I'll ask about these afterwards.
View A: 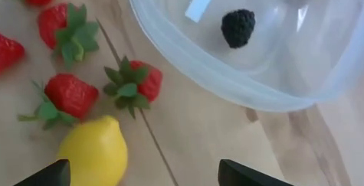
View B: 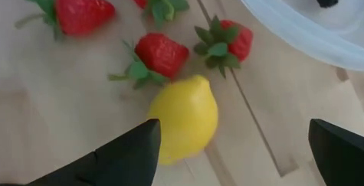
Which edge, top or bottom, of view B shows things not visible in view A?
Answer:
bottom
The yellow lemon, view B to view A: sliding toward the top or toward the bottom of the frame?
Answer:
toward the bottom
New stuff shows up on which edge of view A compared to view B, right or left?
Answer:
right
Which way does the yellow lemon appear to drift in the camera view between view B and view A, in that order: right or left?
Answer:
left
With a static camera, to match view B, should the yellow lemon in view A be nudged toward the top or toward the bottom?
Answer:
toward the top
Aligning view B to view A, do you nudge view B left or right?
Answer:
left
